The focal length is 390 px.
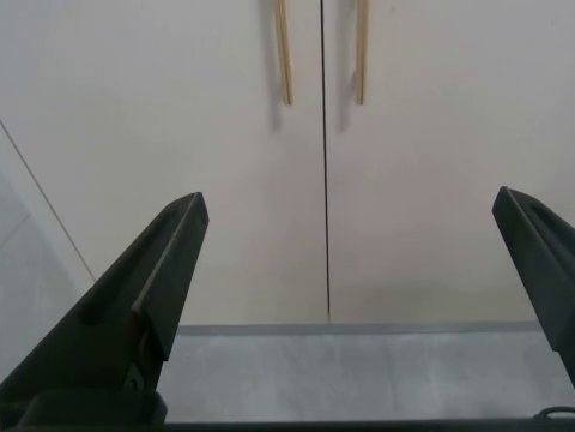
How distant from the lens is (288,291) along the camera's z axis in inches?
27.72

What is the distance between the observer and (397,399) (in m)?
0.74

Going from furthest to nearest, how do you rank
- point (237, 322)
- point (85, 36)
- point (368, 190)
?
point (237, 322) > point (368, 190) > point (85, 36)

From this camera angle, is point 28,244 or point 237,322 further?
point 237,322

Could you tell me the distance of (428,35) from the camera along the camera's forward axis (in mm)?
405

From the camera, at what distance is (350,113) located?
47.2 centimetres

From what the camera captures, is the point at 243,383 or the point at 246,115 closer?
the point at 246,115

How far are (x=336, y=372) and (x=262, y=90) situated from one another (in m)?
0.59

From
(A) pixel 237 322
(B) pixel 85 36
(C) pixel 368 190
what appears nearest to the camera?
(B) pixel 85 36

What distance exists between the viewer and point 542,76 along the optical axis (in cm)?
42.2

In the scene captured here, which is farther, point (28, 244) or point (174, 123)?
point (28, 244)

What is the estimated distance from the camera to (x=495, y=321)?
73.4 centimetres

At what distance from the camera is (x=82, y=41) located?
439 mm

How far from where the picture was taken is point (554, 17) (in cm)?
38.3

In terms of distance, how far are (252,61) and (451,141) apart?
0.26 m

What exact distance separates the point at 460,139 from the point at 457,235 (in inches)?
6.83

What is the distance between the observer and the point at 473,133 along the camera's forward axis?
0.48 meters

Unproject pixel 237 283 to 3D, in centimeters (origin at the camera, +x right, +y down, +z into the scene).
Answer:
(-8.5, 11.9, 69.6)

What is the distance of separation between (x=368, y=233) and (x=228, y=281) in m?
0.26

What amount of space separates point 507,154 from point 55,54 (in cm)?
55.3

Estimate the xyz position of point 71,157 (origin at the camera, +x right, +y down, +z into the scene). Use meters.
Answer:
(-0.283, -0.076, 0.540)

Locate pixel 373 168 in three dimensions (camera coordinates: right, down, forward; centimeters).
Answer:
(11.7, -6.4, 52.2)

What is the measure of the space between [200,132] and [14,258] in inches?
13.13
